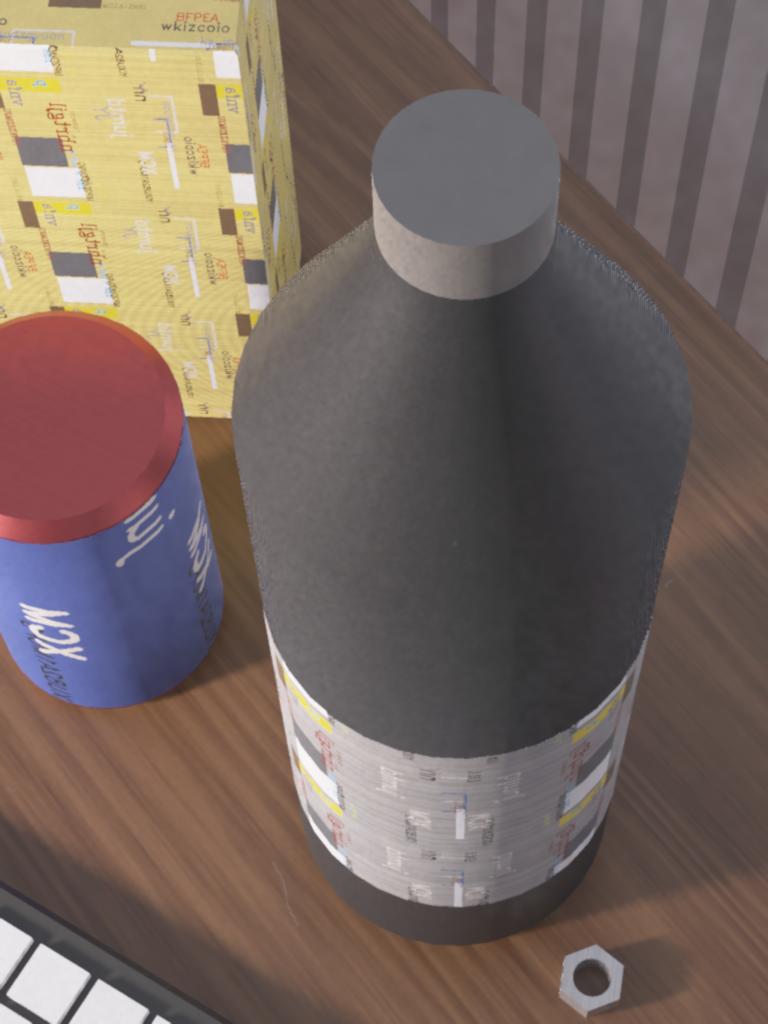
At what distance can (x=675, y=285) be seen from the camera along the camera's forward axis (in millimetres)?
699

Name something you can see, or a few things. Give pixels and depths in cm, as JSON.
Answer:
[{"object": "can", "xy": [100, 514], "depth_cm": 53.4}, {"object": "bottle", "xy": [459, 525], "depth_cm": 38.6}]

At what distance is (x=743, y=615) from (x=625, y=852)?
8.2cm

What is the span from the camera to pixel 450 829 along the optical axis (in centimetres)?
51.3

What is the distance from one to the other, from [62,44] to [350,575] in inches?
7.28

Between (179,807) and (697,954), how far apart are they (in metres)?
0.152

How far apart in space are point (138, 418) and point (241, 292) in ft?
0.270

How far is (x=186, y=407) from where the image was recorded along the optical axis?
67.7cm

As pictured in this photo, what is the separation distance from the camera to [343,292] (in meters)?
0.378

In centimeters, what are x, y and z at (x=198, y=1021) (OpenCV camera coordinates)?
(-5.0, 13.6, 58.6)

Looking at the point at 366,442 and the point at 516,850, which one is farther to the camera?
the point at 516,850

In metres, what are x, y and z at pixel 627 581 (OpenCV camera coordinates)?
(0.046, 0.013, 0.417)

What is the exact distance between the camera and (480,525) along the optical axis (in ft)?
1.268

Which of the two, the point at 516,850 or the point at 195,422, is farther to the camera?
the point at 195,422

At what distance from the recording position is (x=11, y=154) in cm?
55.9

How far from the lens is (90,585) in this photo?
0.559 m

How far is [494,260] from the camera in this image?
0.346m

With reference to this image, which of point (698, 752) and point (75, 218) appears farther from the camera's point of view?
point (698, 752)
